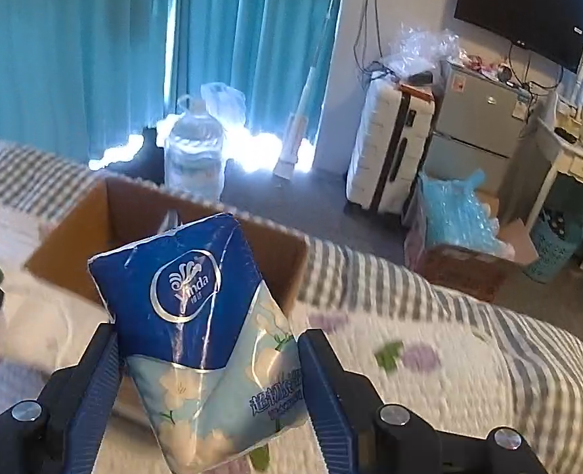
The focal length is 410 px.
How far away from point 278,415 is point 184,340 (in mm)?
35

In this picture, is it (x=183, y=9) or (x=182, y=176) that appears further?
(x=183, y=9)

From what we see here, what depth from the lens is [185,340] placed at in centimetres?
10.4

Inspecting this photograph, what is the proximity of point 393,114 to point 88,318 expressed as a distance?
1.511 metres

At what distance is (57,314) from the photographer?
0.254 meters

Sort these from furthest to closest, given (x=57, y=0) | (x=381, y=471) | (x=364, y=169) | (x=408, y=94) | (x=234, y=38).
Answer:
(x=234, y=38) → (x=364, y=169) → (x=408, y=94) → (x=57, y=0) → (x=381, y=471)

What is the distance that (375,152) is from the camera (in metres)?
1.673

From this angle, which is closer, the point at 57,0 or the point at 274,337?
the point at 274,337

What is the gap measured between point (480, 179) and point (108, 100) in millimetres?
1606

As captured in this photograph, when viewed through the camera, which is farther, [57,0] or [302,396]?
[57,0]

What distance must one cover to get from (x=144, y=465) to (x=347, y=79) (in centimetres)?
192.8

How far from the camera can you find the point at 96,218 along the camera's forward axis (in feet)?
1.233

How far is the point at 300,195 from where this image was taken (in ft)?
6.371

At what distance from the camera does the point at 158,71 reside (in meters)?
1.980

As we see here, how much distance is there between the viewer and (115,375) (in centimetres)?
9.9

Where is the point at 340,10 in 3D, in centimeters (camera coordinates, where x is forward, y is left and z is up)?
(172.5, -28.0, 107.8)

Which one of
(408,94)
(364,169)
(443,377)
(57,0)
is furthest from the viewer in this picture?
(364,169)

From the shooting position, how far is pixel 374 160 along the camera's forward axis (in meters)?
1.695

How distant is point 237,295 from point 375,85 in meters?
1.660

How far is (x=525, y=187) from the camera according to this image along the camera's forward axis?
1.721 m

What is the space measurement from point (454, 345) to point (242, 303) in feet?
1.224

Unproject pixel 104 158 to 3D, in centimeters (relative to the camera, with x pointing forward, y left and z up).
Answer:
(177.7, 89.3, 38.4)

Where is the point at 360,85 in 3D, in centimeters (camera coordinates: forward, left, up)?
(189.8, -36.7, 74.0)
